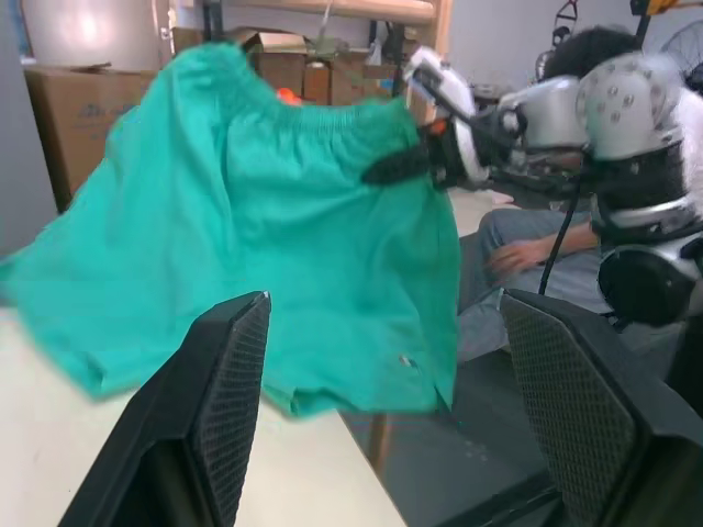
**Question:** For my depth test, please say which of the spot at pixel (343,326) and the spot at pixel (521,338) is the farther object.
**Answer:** The spot at pixel (343,326) is the more distant one.

